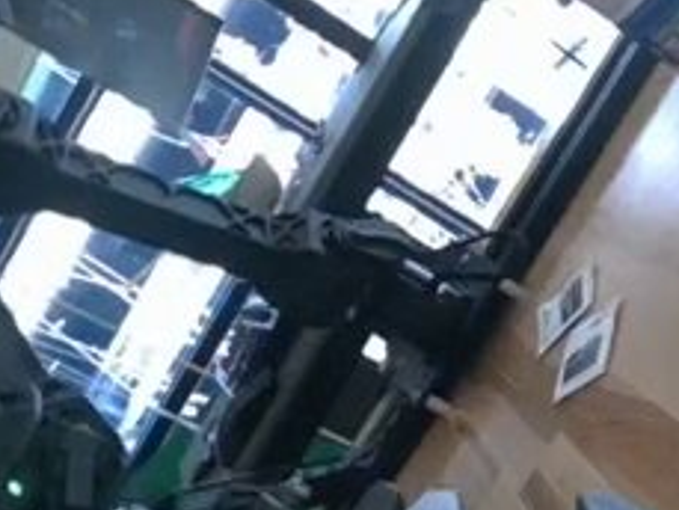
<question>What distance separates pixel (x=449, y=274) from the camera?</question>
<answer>approx. 75.3cm</answer>
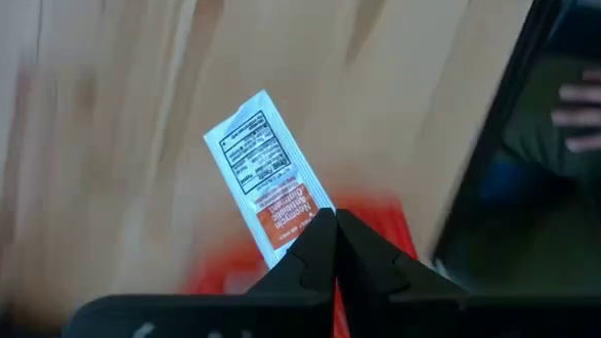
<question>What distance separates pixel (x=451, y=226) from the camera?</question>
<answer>approx. 28.7cm</answer>
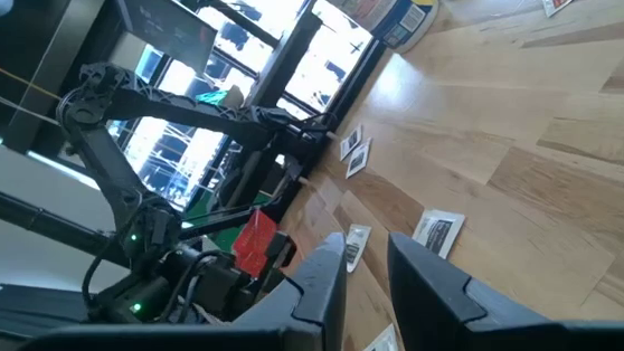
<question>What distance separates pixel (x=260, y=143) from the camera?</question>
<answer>approx. 72.5cm</answer>
